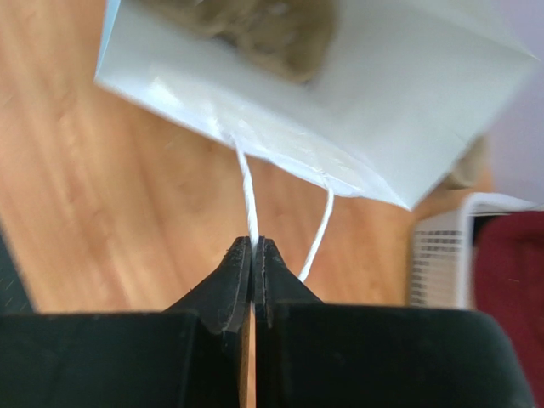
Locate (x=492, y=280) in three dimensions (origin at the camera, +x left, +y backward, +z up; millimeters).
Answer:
(-256, -438, -88)

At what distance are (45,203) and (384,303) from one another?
43.6 centimetres

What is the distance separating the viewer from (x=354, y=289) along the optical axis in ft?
1.613

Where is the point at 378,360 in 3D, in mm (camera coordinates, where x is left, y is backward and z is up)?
(-9, -31, -13)

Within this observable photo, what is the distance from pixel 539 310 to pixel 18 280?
52.6 cm

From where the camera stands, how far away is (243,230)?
409 mm

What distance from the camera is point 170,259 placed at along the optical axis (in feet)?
1.193

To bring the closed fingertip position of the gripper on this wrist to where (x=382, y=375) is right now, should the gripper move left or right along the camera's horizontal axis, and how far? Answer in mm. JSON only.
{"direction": "right", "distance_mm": 18}

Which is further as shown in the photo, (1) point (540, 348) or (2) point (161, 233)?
(1) point (540, 348)

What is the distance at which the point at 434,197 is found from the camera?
0.586 meters

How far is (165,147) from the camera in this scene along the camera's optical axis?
0.364m

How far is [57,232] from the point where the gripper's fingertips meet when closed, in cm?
24.3

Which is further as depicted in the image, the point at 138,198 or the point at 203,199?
the point at 203,199

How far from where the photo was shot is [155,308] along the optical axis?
35.4 cm

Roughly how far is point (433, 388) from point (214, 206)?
36.9 cm

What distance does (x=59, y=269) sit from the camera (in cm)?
31.1

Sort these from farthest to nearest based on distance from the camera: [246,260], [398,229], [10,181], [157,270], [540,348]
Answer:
[398,229] > [540,348] > [157,270] > [10,181] > [246,260]

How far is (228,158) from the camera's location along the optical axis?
0.401 m

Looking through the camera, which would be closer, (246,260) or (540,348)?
(246,260)

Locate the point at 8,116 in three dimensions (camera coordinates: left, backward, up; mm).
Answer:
(222, -294, 74)

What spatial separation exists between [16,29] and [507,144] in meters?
0.697

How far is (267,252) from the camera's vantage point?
0.393 ft

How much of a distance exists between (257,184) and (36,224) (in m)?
0.222

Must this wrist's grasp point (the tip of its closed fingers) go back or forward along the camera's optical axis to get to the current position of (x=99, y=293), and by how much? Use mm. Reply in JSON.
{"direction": "forward", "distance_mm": 179}

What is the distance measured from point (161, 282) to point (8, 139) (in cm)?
18.5

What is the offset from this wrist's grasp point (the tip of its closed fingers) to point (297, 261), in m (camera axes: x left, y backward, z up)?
(-0.040, -0.296, -0.053)

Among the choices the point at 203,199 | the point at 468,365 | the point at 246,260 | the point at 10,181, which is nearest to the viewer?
the point at 468,365
